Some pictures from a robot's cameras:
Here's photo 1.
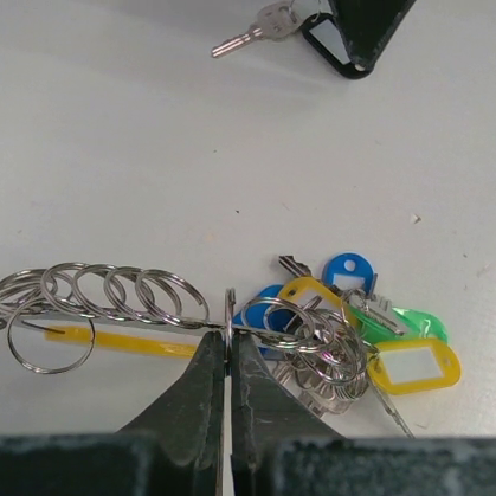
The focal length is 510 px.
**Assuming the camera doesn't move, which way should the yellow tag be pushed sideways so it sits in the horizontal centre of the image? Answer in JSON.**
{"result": "left"}

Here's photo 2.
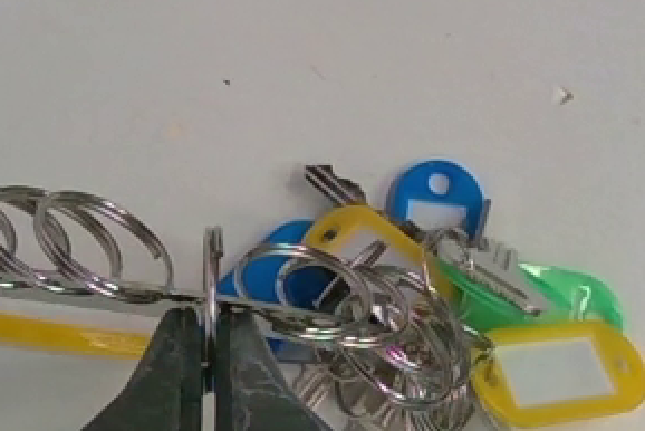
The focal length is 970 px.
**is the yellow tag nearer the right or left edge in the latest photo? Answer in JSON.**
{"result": "right"}

